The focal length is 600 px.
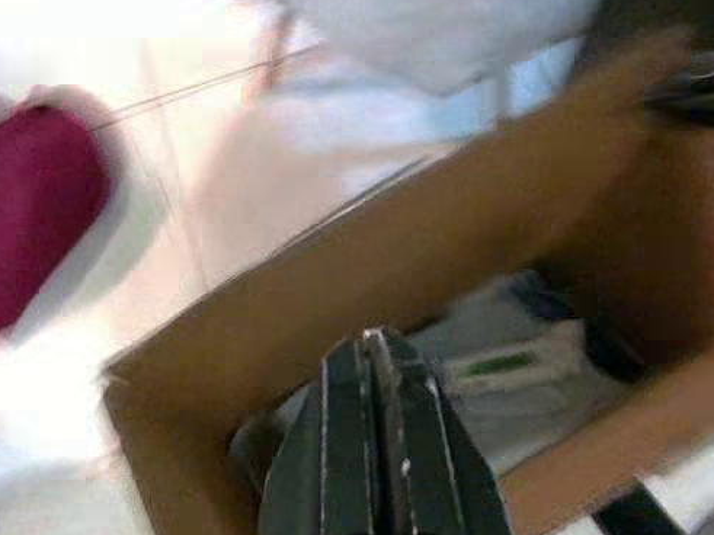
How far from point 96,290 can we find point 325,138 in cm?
38.0

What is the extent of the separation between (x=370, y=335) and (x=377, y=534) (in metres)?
0.04

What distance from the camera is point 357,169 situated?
0.82 m

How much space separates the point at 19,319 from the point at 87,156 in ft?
0.79

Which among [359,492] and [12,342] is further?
[12,342]

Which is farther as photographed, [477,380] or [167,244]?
[167,244]

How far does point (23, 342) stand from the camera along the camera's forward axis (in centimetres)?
75.8

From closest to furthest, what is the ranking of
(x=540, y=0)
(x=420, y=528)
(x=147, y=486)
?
(x=420, y=528) → (x=147, y=486) → (x=540, y=0)

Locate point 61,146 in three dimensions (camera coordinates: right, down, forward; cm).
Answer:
(-38.9, -16.0, 76.1)

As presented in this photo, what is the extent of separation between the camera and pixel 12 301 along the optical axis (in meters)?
0.75

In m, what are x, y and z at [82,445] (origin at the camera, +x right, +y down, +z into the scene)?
(-0.336, 0.218, 0.694)

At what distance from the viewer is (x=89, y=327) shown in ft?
2.51

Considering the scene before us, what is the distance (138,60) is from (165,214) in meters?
0.27

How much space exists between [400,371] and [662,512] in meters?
0.65

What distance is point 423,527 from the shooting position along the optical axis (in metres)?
0.07

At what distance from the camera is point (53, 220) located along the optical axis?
29.96 inches

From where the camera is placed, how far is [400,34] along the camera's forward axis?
0.59 m

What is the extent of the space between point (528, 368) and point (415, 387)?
1.816ft

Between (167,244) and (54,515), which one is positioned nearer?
(54,515)

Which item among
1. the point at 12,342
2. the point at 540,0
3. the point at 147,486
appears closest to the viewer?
the point at 147,486

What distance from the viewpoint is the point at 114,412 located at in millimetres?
285

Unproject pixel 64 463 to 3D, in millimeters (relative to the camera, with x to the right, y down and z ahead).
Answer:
(-354, 237, 684)

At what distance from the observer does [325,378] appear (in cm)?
8.6
